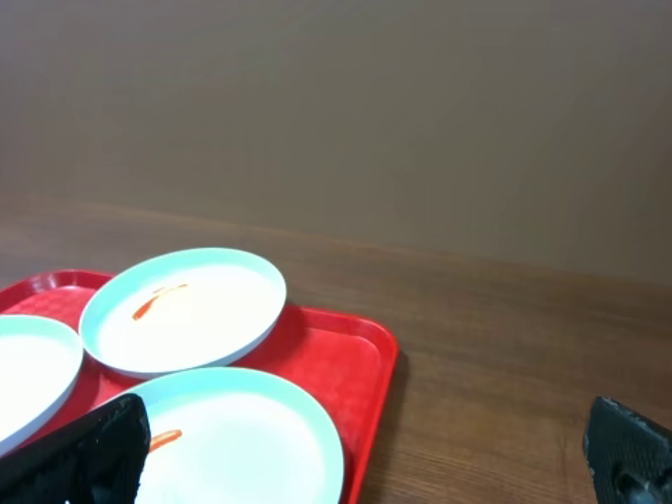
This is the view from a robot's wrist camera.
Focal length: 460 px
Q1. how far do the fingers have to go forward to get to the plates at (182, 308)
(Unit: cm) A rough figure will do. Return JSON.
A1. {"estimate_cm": 30}

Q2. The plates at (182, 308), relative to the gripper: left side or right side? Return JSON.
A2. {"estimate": "left"}

